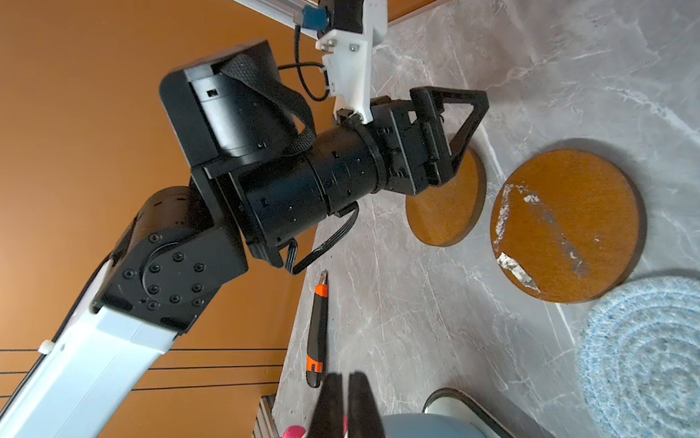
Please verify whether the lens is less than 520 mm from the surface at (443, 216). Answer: yes
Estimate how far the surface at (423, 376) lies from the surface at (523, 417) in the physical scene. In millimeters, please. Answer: It's about 112 mm.
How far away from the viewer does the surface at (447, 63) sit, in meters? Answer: 0.41 m from the camera.
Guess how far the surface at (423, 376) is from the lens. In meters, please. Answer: The camera is 0.37 m from the surface at (423, 376).
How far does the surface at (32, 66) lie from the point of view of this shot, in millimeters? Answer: About 485 mm.
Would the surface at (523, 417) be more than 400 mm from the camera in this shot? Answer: no
